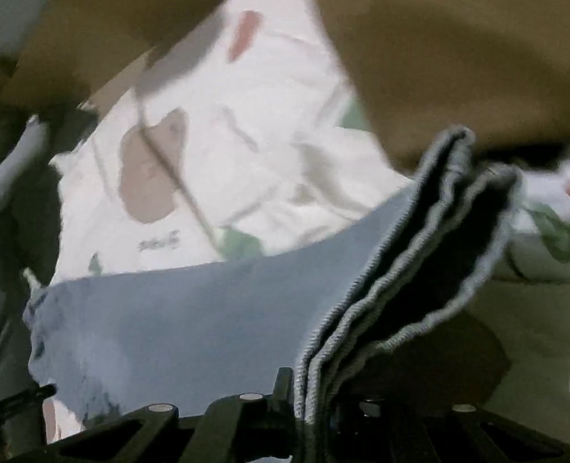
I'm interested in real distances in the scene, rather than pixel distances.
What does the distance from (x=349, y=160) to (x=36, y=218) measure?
29.97 inches

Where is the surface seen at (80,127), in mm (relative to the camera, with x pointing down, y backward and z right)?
(-246, -853, -462)

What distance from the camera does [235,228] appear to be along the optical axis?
0.416 metres

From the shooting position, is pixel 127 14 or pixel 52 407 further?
pixel 52 407

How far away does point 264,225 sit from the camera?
386 mm

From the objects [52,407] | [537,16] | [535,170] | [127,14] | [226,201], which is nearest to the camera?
[537,16]

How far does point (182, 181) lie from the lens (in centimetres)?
49.5

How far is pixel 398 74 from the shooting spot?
0.245 m

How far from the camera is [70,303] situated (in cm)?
68.9

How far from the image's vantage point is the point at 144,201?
550 mm

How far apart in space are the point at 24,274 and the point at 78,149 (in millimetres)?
374

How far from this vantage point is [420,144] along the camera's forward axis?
25.3cm

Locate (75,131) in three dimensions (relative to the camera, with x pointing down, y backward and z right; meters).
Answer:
(-0.236, -0.851, -0.473)

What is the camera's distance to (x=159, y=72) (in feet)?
1.949

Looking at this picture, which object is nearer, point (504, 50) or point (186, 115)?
point (504, 50)

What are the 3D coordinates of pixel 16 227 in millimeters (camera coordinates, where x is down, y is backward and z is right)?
(-29, -842, -630)

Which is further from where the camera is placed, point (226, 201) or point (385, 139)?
point (226, 201)

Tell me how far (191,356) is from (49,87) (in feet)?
2.517

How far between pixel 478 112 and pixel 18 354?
109.7 cm

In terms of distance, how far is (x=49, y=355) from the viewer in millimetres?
738

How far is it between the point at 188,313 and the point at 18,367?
76.3cm

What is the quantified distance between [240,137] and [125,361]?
353mm

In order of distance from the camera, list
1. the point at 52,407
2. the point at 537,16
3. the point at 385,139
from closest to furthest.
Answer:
the point at 537,16, the point at 385,139, the point at 52,407
